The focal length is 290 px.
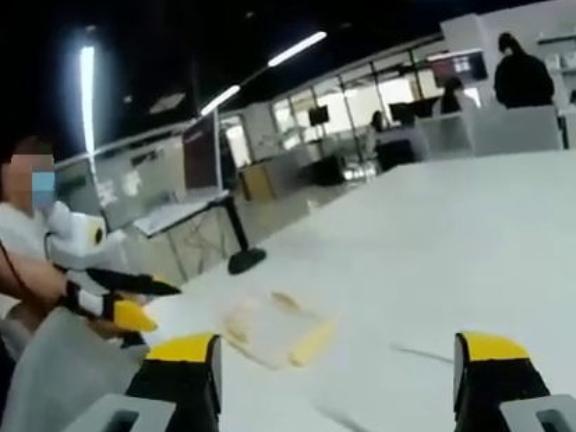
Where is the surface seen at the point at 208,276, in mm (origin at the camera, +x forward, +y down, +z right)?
(683, 145, -193)

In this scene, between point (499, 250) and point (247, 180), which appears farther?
point (247, 180)

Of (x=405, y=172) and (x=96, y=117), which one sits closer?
(x=405, y=172)

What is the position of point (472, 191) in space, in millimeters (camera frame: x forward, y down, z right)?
(659, -59, 474)

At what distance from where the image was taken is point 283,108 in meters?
5.425

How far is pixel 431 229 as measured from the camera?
1.772 feet

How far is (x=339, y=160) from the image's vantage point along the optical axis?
4.995 metres

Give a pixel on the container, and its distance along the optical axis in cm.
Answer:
[275,330], 39.9 cm

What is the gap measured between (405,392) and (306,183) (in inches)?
201.84

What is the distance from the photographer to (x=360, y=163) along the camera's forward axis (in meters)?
5.056

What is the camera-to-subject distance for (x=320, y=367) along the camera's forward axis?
30.5 cm

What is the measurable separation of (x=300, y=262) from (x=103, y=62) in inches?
153.62

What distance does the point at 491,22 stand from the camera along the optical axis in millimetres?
3591

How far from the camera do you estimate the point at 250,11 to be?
3.226 m

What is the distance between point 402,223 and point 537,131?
1.083 m

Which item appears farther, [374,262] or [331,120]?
[331,120]

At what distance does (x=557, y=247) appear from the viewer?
0.303 metres

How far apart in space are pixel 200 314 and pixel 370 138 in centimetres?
493.3
